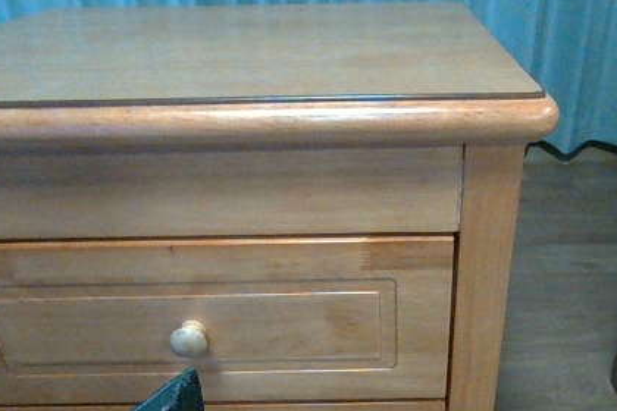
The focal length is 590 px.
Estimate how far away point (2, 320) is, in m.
0.410
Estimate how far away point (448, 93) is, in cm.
33.3
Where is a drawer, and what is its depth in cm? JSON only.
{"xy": [309, 319], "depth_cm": 41.5}
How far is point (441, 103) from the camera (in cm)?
32.9
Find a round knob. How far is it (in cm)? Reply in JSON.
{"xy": [187, 341], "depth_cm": 40.6}
